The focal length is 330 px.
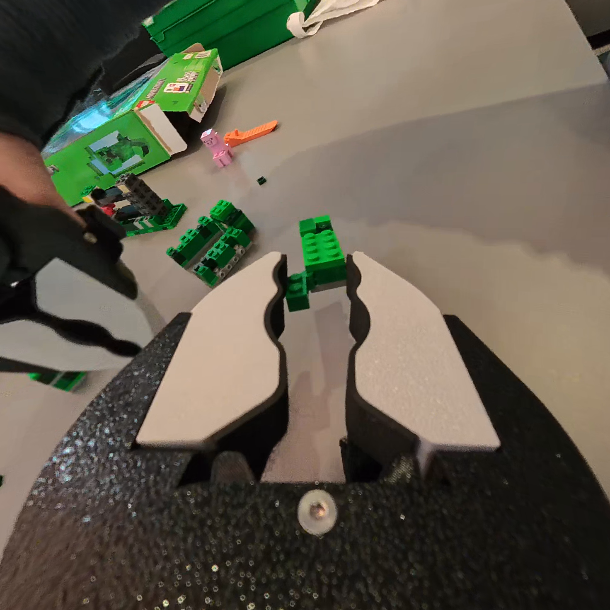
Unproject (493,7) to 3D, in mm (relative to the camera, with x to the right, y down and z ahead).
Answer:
(196, -310, 316)

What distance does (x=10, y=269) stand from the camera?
0.147m

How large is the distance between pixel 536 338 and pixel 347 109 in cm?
29.6

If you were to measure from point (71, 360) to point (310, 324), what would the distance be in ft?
0.433

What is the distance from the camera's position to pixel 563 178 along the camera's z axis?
0.580 feet

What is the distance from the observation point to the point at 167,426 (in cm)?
6.8

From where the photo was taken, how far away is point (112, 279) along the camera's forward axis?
16.6 centimetres

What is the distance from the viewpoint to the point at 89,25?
0.505ft

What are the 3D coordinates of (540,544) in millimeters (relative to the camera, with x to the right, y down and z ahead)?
(35, 35, 52)

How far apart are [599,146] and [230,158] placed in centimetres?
33.5

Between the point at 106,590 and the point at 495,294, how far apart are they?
170 millimetres

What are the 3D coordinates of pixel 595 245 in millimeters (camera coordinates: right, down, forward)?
(137, -29, 150)

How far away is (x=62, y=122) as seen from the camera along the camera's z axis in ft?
0.606

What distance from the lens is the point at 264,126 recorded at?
0.380 m

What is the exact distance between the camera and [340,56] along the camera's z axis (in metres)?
0.423

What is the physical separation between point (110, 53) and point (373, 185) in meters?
0.179

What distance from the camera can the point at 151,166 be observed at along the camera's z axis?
1.570 feet

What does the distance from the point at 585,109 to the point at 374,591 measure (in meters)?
0.276
